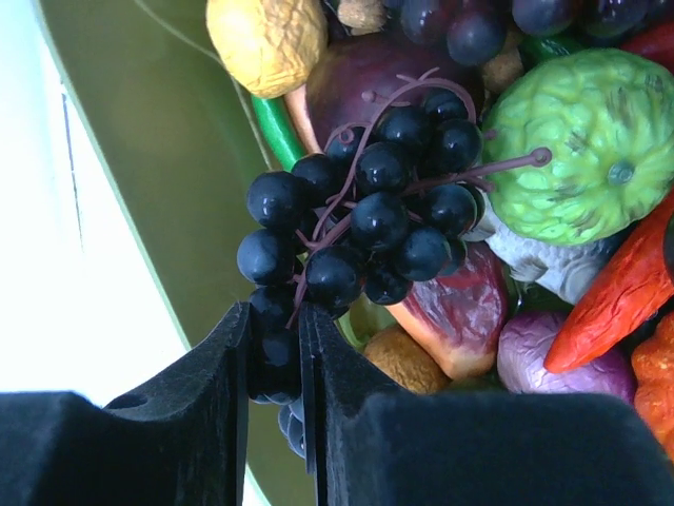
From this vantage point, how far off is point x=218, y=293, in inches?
9.8 in
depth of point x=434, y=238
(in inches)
5.9 in
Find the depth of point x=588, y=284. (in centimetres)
22.9 cm
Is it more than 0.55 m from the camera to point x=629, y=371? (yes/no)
no
